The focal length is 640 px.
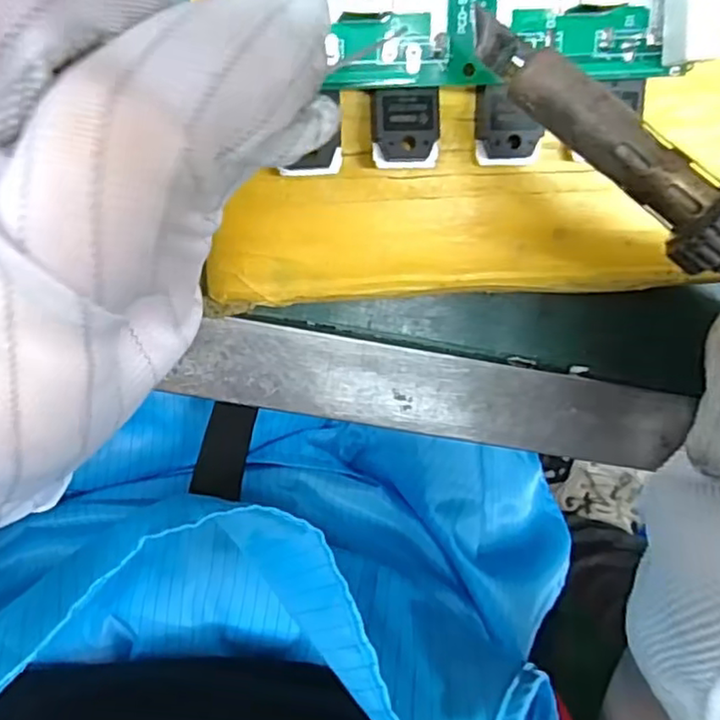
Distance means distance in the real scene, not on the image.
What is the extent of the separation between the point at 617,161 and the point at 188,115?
0.086 m

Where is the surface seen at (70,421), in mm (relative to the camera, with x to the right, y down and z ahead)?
(-45, 10, 94)

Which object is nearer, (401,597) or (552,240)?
(552,240)

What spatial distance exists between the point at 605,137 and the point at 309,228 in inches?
2.65

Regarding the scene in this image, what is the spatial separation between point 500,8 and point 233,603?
240 mm

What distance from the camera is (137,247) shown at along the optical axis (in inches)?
3.14

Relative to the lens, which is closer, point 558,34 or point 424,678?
point 558,34

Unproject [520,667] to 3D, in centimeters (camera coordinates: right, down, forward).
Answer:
(5.1, 10.1, 23.3)

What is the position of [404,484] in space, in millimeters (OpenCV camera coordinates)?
(21, 66, 360)

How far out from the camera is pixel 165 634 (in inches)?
10.29

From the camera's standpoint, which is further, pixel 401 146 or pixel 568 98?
pixel 401 146

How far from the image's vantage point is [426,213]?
163mm

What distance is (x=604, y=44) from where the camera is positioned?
15.0 centimetres

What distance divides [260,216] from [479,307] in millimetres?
70

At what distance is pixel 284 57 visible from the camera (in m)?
0.094

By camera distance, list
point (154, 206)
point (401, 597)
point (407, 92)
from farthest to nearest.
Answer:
1. point (401, 597)
2. point (407, 92)
3. point (154, 206)

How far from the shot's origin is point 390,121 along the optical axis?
0.481ft

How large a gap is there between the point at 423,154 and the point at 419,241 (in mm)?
23

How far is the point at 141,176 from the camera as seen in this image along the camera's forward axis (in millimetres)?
74

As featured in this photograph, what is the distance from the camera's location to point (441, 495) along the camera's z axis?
1.159 ft

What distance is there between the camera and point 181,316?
0.122 m

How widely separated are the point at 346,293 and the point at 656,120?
0.088 meters

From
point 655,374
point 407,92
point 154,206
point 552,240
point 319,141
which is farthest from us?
point 655,374
